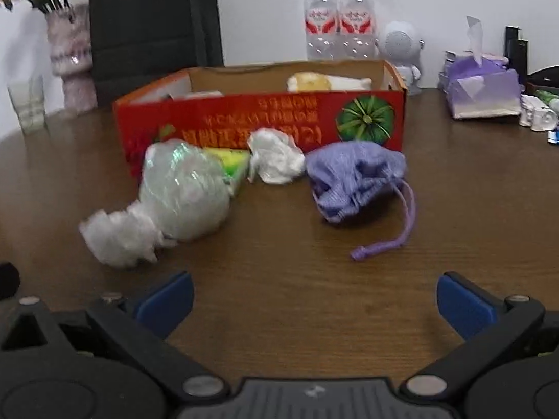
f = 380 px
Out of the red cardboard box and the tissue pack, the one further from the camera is the tissue pack.
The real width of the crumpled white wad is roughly 0.049 m.
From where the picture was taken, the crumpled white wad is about 0.340 m away.
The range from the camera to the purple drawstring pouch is 0.255 m.
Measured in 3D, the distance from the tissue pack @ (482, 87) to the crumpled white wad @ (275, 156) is 0.308 m.
